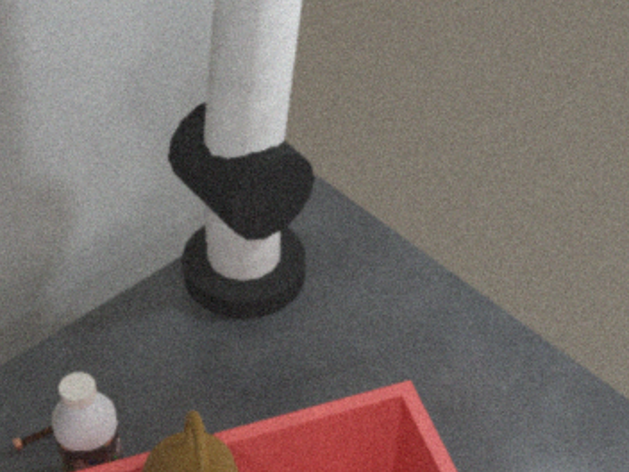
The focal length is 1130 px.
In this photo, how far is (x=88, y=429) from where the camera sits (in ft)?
3.251

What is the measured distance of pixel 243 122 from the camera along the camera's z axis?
42.52 inches

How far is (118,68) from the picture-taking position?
131.2 centimetres

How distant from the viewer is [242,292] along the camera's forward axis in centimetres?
120.7

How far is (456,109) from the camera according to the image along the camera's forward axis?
2904 millimetres
